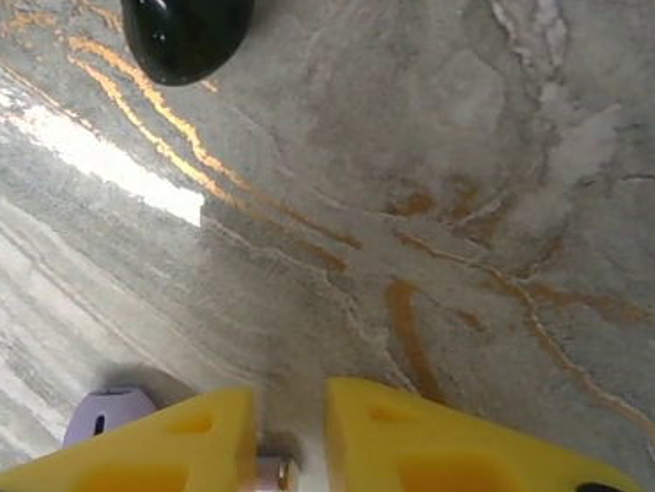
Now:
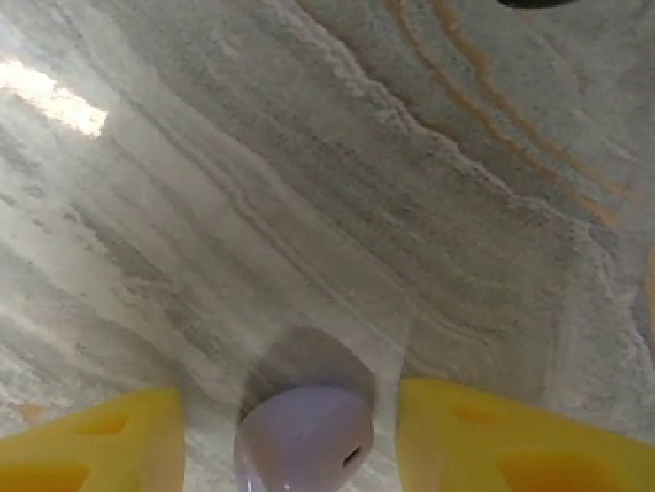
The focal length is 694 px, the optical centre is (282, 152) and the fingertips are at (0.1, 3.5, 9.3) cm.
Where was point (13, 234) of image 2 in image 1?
out of view
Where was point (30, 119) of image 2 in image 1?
out of view
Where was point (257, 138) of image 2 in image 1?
[40, 209]
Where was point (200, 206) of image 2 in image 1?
[12, 268]
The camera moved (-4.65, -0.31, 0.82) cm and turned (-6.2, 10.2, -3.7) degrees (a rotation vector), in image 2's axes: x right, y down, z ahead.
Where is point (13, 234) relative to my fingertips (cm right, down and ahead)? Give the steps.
Match in image 1: out of view, so can't triangulate
Depth ≈ 8.7 cm
Right of the camera = (x - centre x) · depth / focal length = (13 - 282) · 8.7 / 694 = -3.4 cm
Down from the camera = (y - centre y) · depth / focal length = (234 - 152) · 8.7 / 694 = 1.0 cm
From the fingertips = (right, down, depth) - fingertips = (-3.4, 1.0, 8.7) - (0.1, 3.5, 9.3) = (-3.5, -2.5, -0.6) cm
Would the fingertips close on that exact spot? no
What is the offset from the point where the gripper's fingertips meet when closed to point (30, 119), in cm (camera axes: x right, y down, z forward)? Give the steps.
Match in image 1: out of view, so can't triangulate
Depth ≈ 8.0 cm
Right of the camera = (x - centre x) · depth / focal length = (30 - 282) · 8.0 / 694 = -2.9 cm
Down from the camera = (y - centre y) · depth / focal length = (119 - 152) · 8.0 / 694 = -0.4 cm
From the fingertips = (right, down, depth) - fingertips = (-2.9, -0.4, 8.0) - (0.1, 3.5, 9.3) = (-3.0, -3.9, -1.3) cm
Would the fingertips close on that exact spot? no
